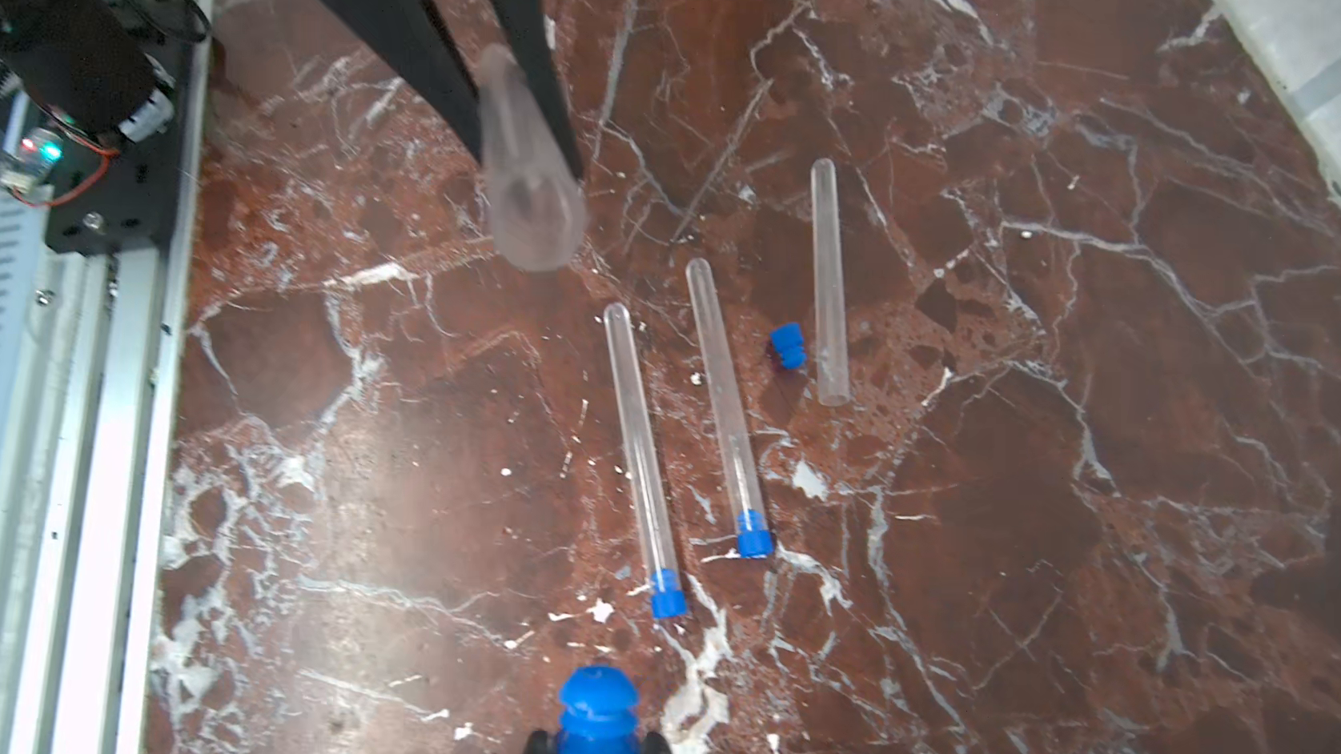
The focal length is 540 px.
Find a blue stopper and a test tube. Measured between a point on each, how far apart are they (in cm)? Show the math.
Blue stopper: at (595, 747), depth ≈ 8.7 cm
Test tube: at (653, 524), depth ≈ 27.1 cm
Difference in the image plane ≈ 3.2 cm
Depth difference = 27.1 − 8.7 = 18.4 cm
Total distance = √(difference in the image plane² + depth difference²) = √(3.2² + 18.4²) = 18.7 cm
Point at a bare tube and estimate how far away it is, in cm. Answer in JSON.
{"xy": [825, 180], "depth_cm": 32.9}
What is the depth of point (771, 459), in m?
0.287
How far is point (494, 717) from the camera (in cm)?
25.2
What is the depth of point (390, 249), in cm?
32.9
